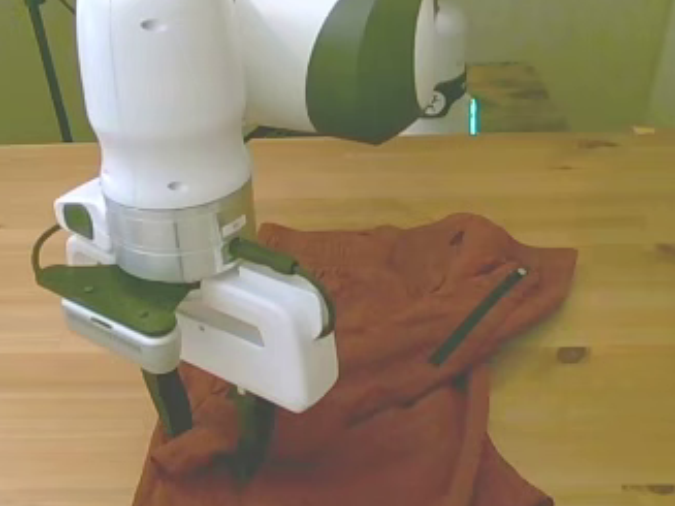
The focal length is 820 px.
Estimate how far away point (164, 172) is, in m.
0.431
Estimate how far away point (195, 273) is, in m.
0.458
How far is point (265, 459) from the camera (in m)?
0.551
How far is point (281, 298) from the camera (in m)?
0.446
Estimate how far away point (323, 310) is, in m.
0.444
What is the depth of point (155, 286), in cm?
48.0
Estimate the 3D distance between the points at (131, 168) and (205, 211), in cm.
4.6
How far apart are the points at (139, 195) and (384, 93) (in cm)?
14.5
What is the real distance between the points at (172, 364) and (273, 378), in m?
0.129
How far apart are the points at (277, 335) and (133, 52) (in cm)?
16.9
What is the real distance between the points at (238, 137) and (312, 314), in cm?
10.6
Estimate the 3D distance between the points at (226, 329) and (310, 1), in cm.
19.5
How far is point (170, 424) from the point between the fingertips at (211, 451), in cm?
3.6
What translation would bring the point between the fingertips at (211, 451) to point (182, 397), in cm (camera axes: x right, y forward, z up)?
-2.2, 1.4, 3.4
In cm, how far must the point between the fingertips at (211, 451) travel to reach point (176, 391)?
4.9
